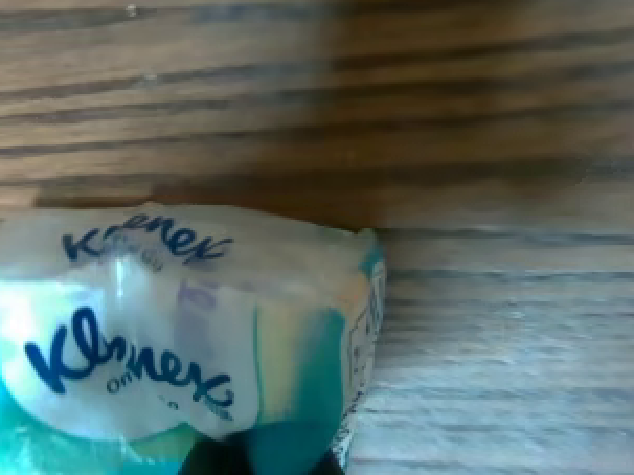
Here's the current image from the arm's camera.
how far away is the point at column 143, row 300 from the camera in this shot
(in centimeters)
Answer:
Approximately 7.7 centimeters.
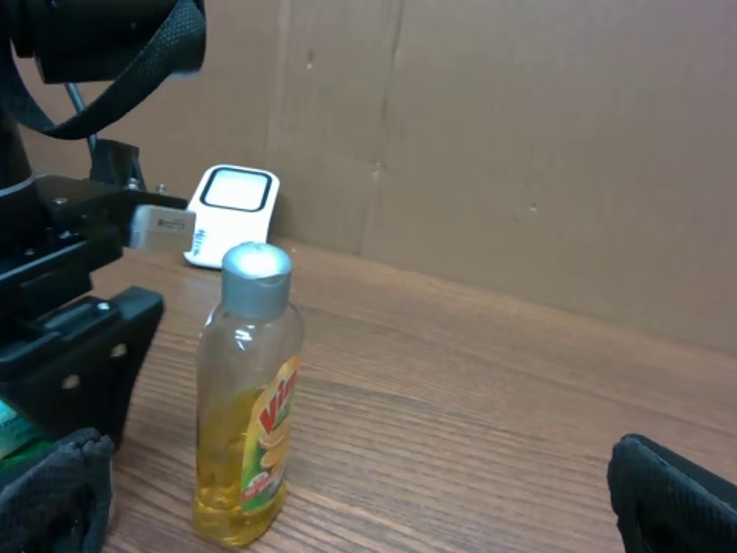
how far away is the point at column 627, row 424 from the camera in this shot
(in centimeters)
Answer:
Approximately 42.7 centimeters.
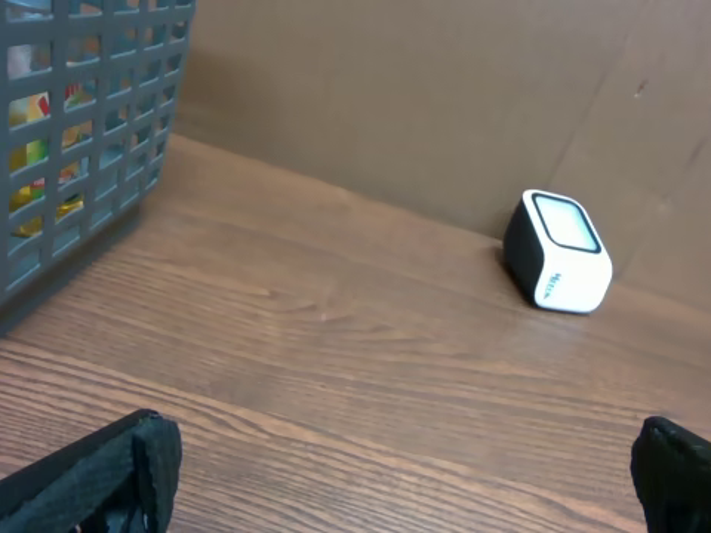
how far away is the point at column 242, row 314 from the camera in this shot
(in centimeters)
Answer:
Approximately 37.1 centimeters.
